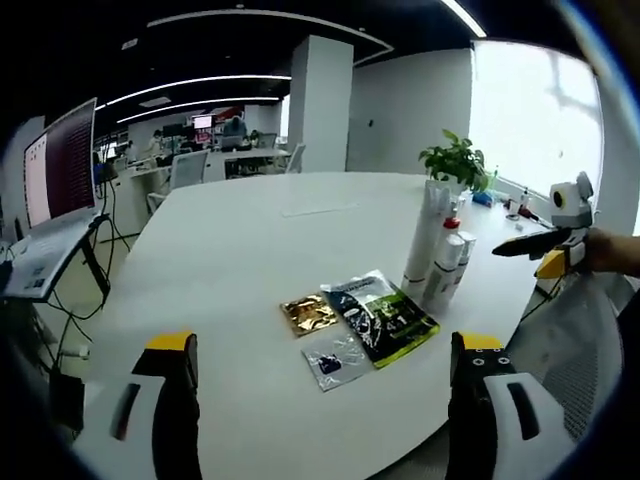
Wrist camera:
Q1. Range to the white table at (250,250)?
A1. about 42.2 centimeters

Q2. Depth reading at the potted plant at (457,160)?
A2. about 82.4 centimeters

Q3. Check which of the silver sachet at (335,358) and the black-and-green pouch at (381,316) is farther from the camera.
A3. the black-and-green pouch

Q4. I want to know how far the red collar at (451,224) is from the camera.
A4. about 27.6 centimeters

Q5. Please identify which of the tall tube at (425,225) and the point at (360,94) is nearest the camera.
A5. the tall tube at (425,225)

Q6. Estimate the distance from the camera to the point at (323,71).
A6. about 229.8 centimeters

Q7. Camera-to-gold sachet at (309,314) range?
A7. about 28.3 centimeters

Q8. If I'm looking through this camera, how far away is the point at (428,337)?
A8. about 24.4 centimeters

